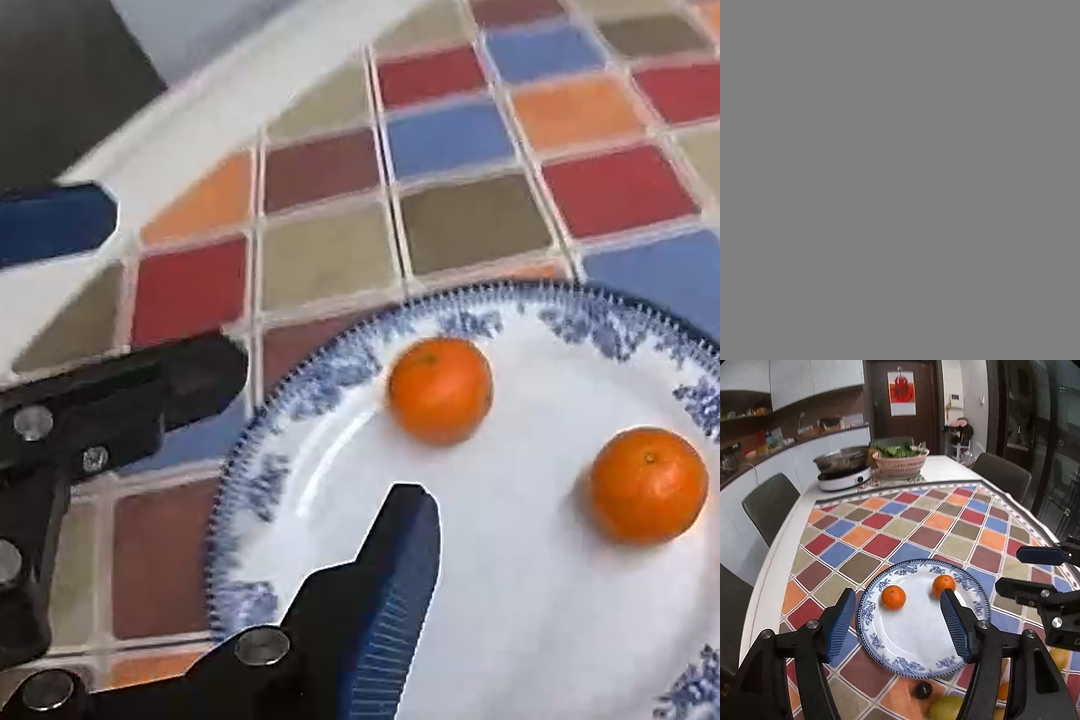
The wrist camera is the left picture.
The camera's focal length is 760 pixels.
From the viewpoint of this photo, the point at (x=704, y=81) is 398 millimeters away.
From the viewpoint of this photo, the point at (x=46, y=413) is 121 millimeters away.
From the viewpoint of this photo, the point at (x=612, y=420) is 275 millimeters away.
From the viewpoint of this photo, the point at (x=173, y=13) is 1026 millimeters away.
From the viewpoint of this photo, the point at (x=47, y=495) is 113 millimeters away.
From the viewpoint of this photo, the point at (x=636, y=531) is 229 millimeters away.
